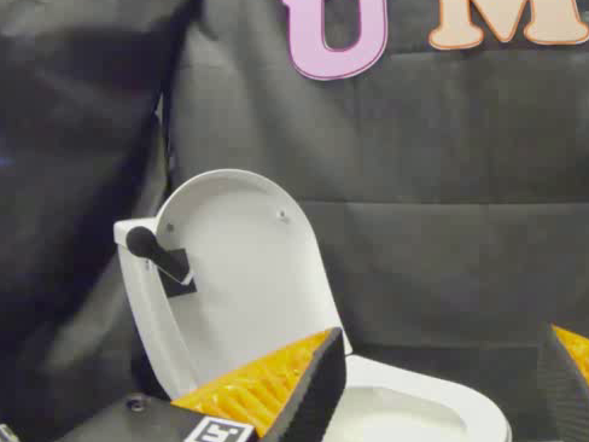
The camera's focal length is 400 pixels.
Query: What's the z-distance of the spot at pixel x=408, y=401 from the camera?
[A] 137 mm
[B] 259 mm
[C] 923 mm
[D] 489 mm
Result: [D] 489 mm
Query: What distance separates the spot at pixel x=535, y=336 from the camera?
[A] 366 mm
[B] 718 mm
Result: [B] 718 mm
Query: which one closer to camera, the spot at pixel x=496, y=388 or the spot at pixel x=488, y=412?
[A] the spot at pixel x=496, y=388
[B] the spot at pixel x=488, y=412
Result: [B] the spot at pixel x=488, y=412
